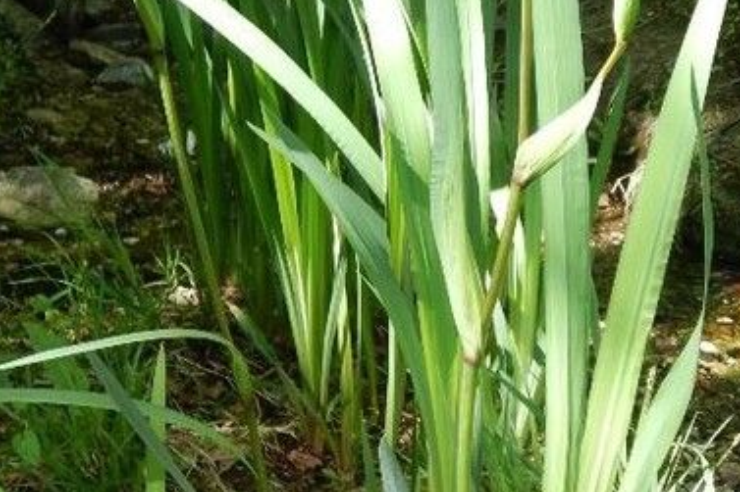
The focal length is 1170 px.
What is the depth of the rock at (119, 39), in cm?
374.8
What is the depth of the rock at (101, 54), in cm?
344.5
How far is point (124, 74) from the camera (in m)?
3.203
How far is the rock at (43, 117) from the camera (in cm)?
285.7
